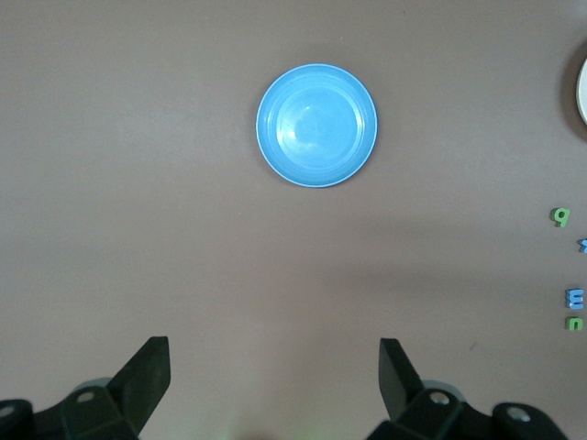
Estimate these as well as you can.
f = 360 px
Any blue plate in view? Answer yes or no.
yes
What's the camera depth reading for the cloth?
I don't see the cloth anywhere in the frame.
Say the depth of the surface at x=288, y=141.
Looks like 60.7 cm.
